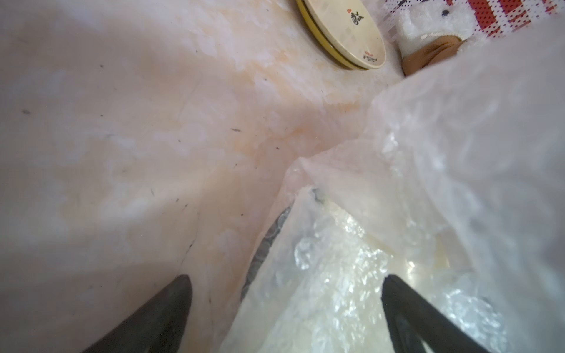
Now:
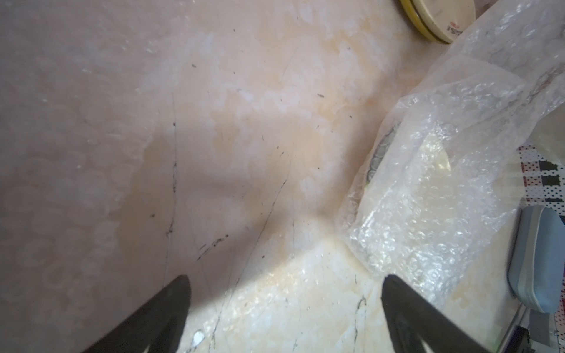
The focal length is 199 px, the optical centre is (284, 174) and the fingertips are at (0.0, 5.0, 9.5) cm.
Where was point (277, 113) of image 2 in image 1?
[174, 157]
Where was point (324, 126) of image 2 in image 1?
[244, 163]
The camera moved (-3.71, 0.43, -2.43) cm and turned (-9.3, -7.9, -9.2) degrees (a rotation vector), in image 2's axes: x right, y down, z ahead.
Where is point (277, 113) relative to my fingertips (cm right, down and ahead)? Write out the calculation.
Match in image 1: (174, 157)
Lens distortion: small
Without the rotation = (174, 157) rotated by (9.3, 7.9, 9.2) degrees = (211, 111)
Parallax in x = 211 - 277 = -66 px
Pixels from centre = 211 - 284 = -73 px
Depth = (focal length * move right - pixels from centre * move ahead) / parallax = (199 * (-3.71) - (-73) * (-2.43)) / (-66) = (-738.29 - 177.39) / (-66) = -915.68 / (-66) = 13.9 cm
Right of the camera: about -0.5 cm
Down from the camera: about -4.0 cm
Offset = (right, down, depth) - fingertips = (-0.5, -4.0, 13.9) - (0.0, 5.0, 9.5) = (-0.5, -9.0, 4.4) cm
If I closed now, would that point be between the fingertips? no
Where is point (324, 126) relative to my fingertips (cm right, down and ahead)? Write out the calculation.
Match in image 1: (244, 163)
Lens distortion: small
Without the rotation = (244, 163) rotated by (9.3, 7.9, 9.2) degrees = (276, 126)
Parallax in x = 276 - 324 = -48 px
Pixels from centre = 276 - 284 = -8 px
Depth = (focal length * move right - pixels from centre * move ahead) / parallax = (199 * (-3.71) - (-8) * (-2.43)) / (-48) = (-738.29 - 19.44) / (-48) = -757.73 / (-48) = 15.8 cm
Right of the camera: about 3.1 cm
Down from the camera: about -3.6 cm
Offset = (right, down, depth) - fingertips = (3.1, -3.6, 15.8) - (0.0, 5.0, 9.5) = (3.1, -8.6, 6.3) cm
If I closed now, would that point be between the fingertips? no
